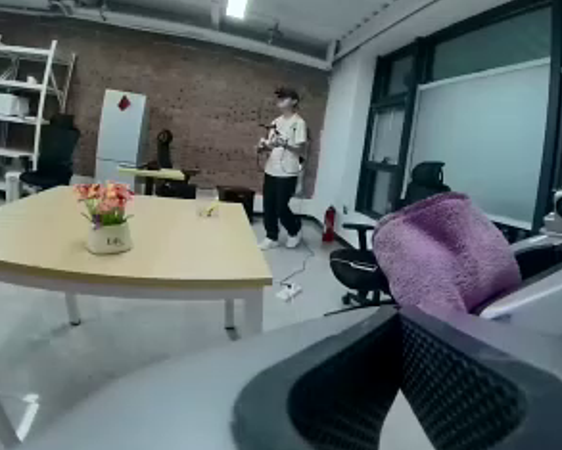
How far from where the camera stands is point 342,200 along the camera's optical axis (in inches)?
156.92

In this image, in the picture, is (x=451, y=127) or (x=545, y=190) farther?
(x=451, y=127)

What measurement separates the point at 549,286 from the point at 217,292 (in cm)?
79.3

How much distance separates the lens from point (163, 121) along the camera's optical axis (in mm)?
4342

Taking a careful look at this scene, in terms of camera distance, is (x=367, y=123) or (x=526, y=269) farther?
(x=367, y=123)

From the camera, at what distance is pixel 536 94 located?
4.511 ft

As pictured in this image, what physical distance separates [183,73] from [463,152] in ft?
13.35

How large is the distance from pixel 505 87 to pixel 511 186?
2.774 ft

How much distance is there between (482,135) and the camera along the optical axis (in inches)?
75.66

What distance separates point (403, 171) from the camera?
296.5 centimetres

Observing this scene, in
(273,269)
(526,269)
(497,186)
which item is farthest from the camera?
(273,269)

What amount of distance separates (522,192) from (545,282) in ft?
7.11

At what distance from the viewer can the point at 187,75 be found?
4.20 metres

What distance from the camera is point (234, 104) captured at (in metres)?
4.43

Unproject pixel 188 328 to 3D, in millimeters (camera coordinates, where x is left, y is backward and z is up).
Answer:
(590, -1917, -644)

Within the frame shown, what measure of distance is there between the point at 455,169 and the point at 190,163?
377.9cm

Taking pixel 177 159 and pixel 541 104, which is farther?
pixel 177 159

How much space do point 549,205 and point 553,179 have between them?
17.9cm

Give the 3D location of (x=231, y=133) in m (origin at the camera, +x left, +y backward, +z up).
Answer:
(0.820, -4.561, 1.391)

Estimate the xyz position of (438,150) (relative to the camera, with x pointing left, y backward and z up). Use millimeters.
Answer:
(-1513, -2487, 719)

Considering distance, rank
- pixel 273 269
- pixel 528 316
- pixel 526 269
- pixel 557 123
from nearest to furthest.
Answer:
1. pixel 528 316
2. pixel 526 269
3. pixel 557 123
4. pixel 273 269

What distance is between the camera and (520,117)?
1.53m

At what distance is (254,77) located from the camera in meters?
4.35
